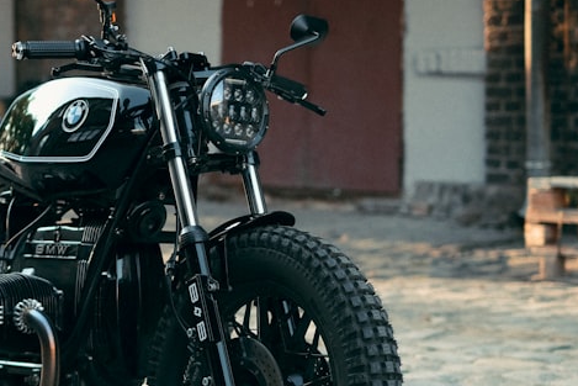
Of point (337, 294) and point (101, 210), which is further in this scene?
point (101, 210)

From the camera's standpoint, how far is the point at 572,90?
36.7 feet

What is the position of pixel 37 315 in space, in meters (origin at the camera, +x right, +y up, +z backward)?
(-0.64, -0.31, -4.04)

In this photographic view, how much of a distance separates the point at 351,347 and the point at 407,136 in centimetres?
902

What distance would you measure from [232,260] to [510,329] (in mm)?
3732

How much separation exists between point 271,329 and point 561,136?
25.5 feet

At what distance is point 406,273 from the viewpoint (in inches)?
369

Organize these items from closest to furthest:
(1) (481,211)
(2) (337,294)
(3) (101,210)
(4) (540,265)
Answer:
(2) (337,294) → (3) (101,210) → (4) (540,265) → (1) (481,211)

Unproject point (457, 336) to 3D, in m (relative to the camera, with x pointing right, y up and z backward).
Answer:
(0.74, -0.63, -7.13)

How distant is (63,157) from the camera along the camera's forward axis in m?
4.17

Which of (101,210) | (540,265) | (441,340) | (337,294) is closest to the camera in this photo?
(337,294)

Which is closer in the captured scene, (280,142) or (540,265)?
(540,265)

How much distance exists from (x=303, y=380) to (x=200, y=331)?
0.27 meters

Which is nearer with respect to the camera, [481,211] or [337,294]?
[337,294]

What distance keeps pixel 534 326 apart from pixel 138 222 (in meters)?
3.72

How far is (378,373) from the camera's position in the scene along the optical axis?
11.4 feet

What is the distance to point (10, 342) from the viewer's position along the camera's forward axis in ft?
14.0

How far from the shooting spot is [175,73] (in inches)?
156

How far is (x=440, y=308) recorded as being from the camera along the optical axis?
796cm

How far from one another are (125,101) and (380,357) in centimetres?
105

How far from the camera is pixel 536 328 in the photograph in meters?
7.34

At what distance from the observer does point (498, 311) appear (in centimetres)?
787

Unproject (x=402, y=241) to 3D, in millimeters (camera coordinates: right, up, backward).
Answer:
(768, -327, -10992)
